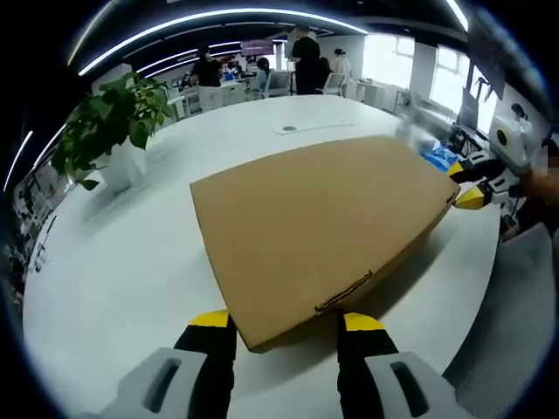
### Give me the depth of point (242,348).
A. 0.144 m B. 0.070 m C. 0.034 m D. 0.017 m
A. 0.144 m

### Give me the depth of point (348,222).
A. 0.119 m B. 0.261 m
A. 0.119 m

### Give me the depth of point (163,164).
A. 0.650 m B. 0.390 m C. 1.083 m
B. 0.390 m

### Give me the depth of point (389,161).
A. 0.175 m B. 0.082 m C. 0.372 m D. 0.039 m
A. 0.175 m

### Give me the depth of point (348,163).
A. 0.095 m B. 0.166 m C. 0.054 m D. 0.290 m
B. 0.166 m

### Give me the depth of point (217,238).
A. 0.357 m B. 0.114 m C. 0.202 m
B. 0.114 m

